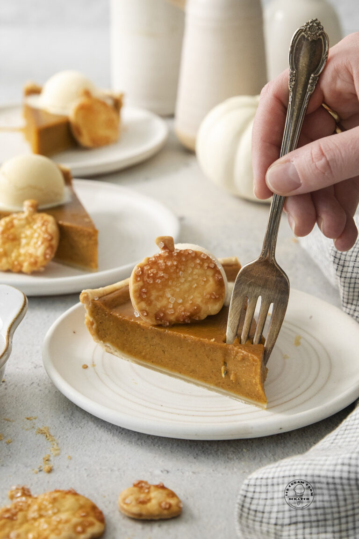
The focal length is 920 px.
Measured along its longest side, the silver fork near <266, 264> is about 17.1 centimetres.
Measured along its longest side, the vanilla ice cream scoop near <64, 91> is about 4.7 centimetres.
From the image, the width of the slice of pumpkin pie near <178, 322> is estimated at 9.1 centimetres.
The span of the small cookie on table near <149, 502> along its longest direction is 2.7 centimetres.
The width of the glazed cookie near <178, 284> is 5.0 centimetres.
